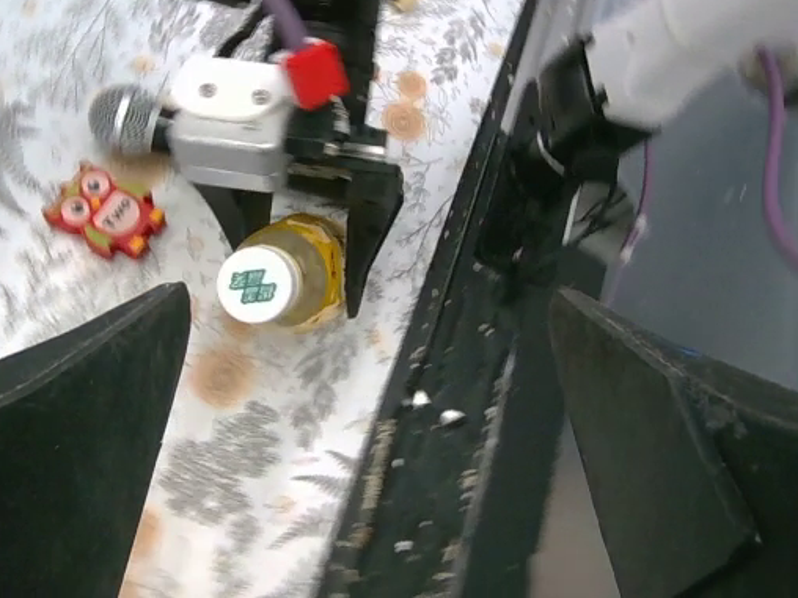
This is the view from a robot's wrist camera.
Which way do you tap the red owl sticker seen at (113, 214), right or left in this view, to open the gap between it and the white cap seen at (259, 277)?
[A] right [B] left
[B]
If you subtract the horizontal image position of the red owl sticker seen at (113, 214) from that of the white cap seen at (259, 277), measured from the left edge, is the result positive?
[A] no [B] yes
[B]
If the robot kept only the left half of the image, would the microphone seen at (128, 120) still be visible?
[A] no [B] yes
[B]
Which would a tape measure from the camera show a bigger reading for, the red owl sticker seen at (113, 214) or the white cap seen at (259, 277)?
[A] the red owl sticker [B] the white cap
[A]
If an ultrasonic sensor beside the lens pinged both, which echo would return last: the microphone seen at (128, 120) or the white cap seen at (259, 277)?
[A] the microphone [B] the white cap
[A]
